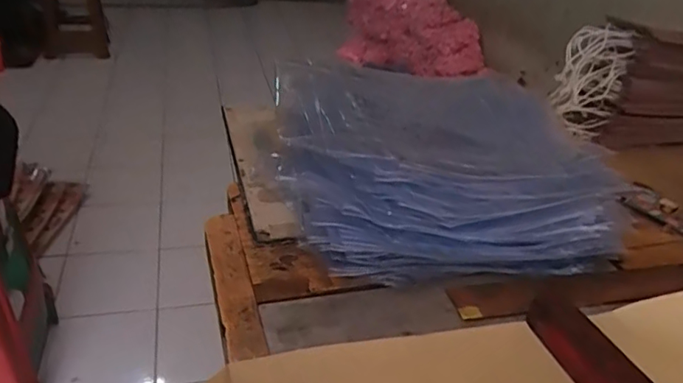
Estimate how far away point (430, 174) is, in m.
0.630
